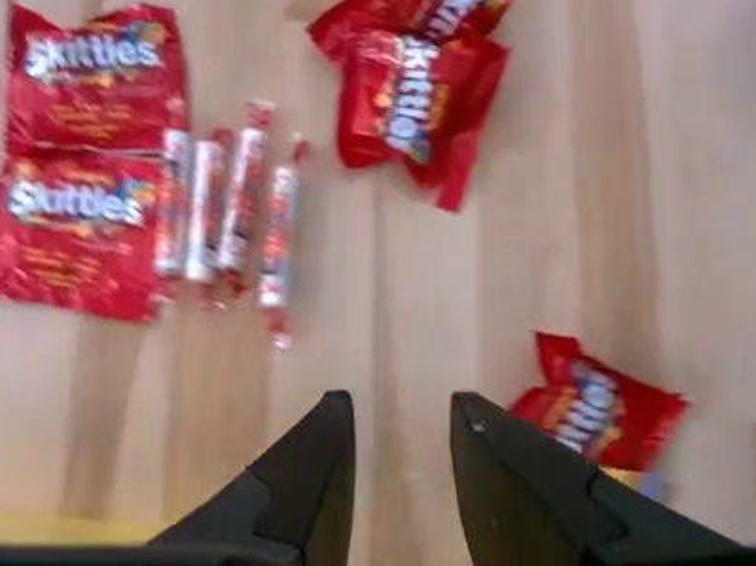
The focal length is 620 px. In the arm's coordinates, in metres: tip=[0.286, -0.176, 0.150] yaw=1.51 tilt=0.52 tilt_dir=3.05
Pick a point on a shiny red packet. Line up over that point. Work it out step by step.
Shiny red packet: pixel (605, 411)
Where the gripper would land: (368, 417)
Gap right in the picture ≈ 0.094 m
Gap up in the picture ≈ 0.002 m
Picture right, in the arm's axes = (cos(yaw), sin(yaw)) = (cos(1.51), sin(1.51)) = (0.061, 0.998)
Picture up, in the arm's axes = (-sin(yaw), cos(yaw)) = (-0.998, 0.061)
Move = gap right × picture right + gap up × picture up = 0.094 × (0.061, 0.998) + 0.002 × (-0.998, 0.061) = (0.004, 0.094) m
Target = tip + move = (0.286, -0.176) + (0.004, 0.094) = (0.290, -0.082) m
Distance to move = √(0.004² + 0.094²) = 0.094 m
Lined up already (within 0.02 m)? 0.094 ≥ 0.02, so no
